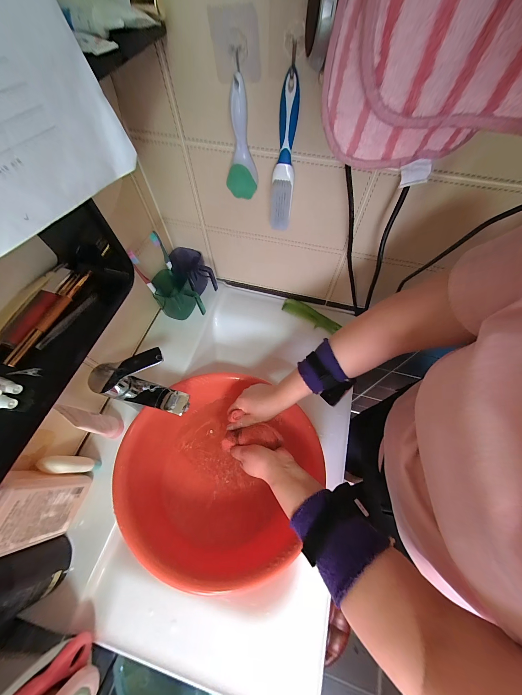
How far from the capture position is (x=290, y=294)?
2.065 feet

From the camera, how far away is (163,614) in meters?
0.378

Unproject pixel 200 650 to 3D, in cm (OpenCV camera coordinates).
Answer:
(-9.0, 45.4, 35.8)

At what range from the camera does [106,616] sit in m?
0.371

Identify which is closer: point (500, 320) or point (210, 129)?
point (500, 320)

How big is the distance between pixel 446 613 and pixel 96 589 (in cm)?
48.8

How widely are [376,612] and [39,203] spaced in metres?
0.433

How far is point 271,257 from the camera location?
53.5 cm

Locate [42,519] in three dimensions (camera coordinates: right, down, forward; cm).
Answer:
(-31.7, 25.0, 34.8)

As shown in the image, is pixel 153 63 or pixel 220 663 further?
pixel 220 663

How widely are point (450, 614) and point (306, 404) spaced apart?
0.336 metres

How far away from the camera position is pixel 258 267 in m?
0.574

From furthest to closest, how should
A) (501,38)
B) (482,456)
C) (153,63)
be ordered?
1. (153,63)
2. (482,456)
3. (501,38)

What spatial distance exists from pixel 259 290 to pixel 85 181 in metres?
0.498

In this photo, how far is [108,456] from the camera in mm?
462

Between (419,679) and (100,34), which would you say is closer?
(419,679)

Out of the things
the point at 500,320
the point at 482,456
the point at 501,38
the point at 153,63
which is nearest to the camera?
the point at 501,38

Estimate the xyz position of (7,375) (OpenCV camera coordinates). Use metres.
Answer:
(-0.258, 0.029, 0.244)

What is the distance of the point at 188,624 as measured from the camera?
0.372 m

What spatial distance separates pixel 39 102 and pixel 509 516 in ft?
1.285

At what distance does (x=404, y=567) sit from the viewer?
26.4 centimetres

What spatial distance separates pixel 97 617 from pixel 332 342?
1.853ft

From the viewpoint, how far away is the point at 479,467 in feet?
0.624
